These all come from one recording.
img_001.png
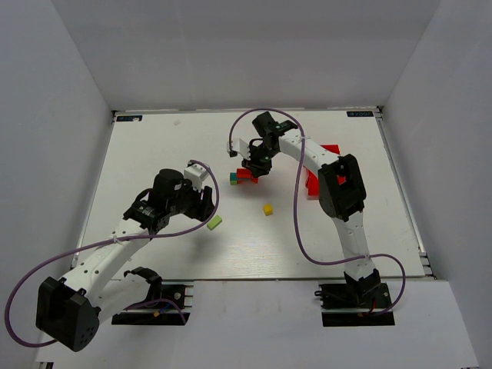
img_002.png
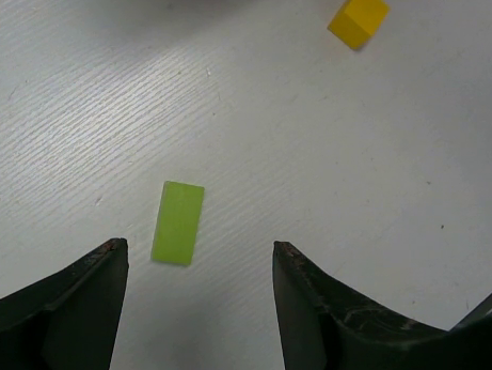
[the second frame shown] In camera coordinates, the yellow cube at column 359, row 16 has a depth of 11.2 in.
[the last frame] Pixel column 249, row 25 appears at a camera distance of 11.4 in.
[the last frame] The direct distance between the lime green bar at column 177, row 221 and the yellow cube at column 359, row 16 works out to 7.0 in.
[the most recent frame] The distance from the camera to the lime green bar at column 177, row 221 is 10.2 in.
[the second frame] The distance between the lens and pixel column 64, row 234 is 9.8 in.
